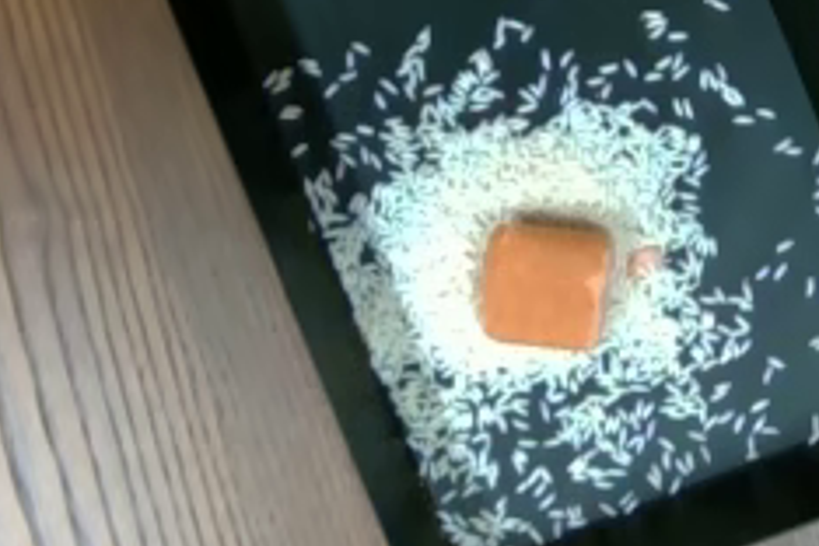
Operator: Suppose a robot must pull the orange cube at column 547, row 264, not push it, so it lines up with the image centre. Which side of the orange cube at column 547, row 264 should the gripper hold, right or left?
[a] left
[b] right
Robot: a
Operator: Is the orange cube at column 547, row 264 lost if only the right half of the frame is kept?
[a] no
[b] yes
Robot: a
